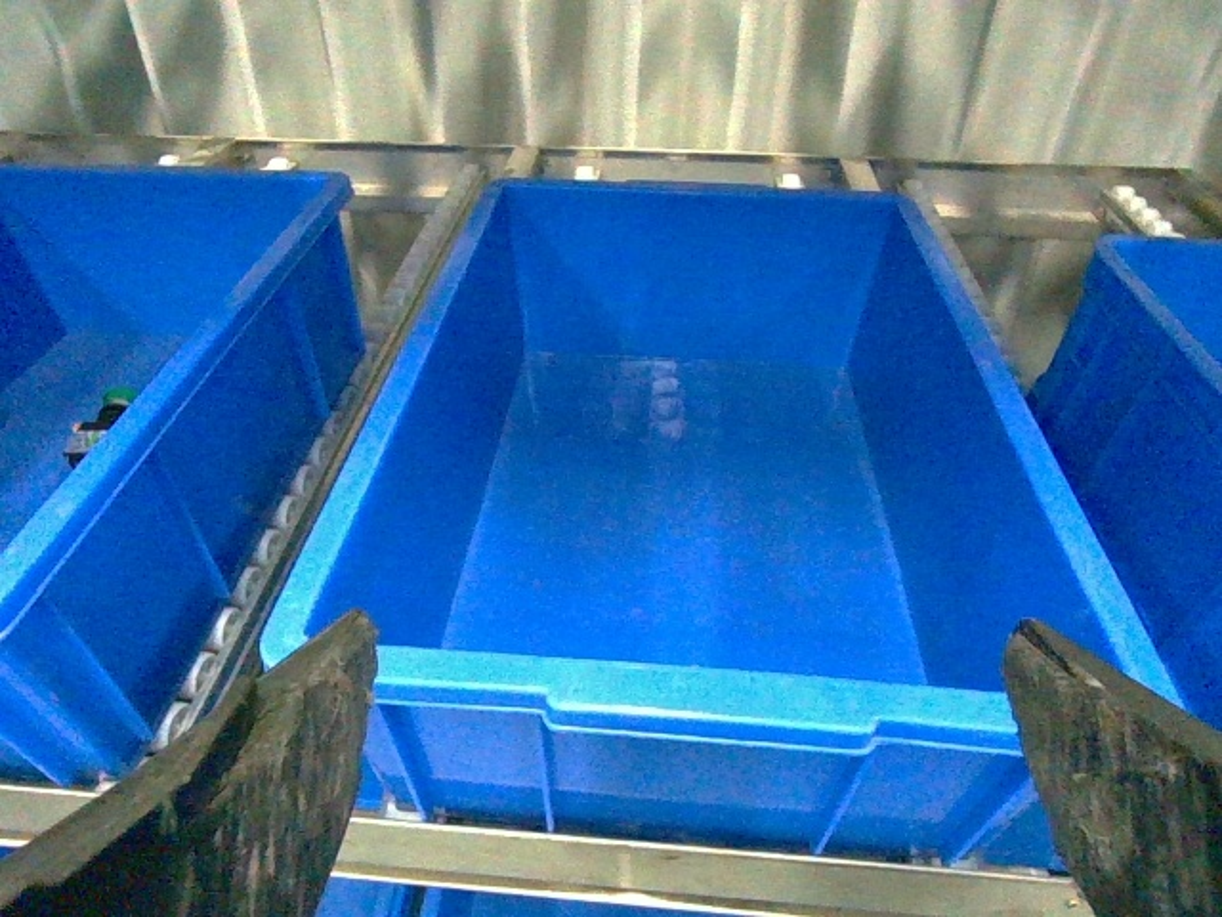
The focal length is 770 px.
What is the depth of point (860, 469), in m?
0.634
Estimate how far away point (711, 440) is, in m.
0.664
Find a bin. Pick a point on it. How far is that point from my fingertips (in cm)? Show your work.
Where the fingertips would meet: pixel (677, 628), depth ≈ 10.2 cm
Bin: pixel (697, 516), depth ≈ 59.1 cm
Ahead = object depth − fingertip depth = 59.1 − 10.2 = 48.9 cm
Right of the fingertips ≈ 5.8 cm
Down from the fingertips ≈ 1.7 cm
Distance = √(ahead² + right² + down²) = √(48.9² + 5.8² + 1.7²) = 49.3 cm
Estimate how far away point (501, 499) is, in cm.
60.6
